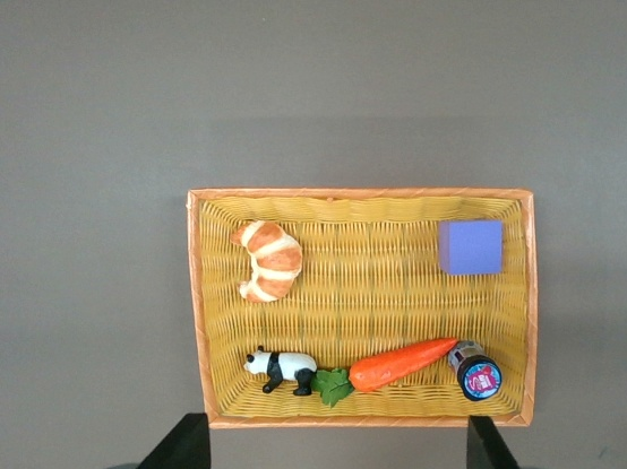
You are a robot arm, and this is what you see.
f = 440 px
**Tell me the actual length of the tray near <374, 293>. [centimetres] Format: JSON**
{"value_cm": 39.5}

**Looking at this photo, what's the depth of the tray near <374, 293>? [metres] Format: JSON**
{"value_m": 0.567}

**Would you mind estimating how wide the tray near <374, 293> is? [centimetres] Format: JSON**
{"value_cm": 27.8}

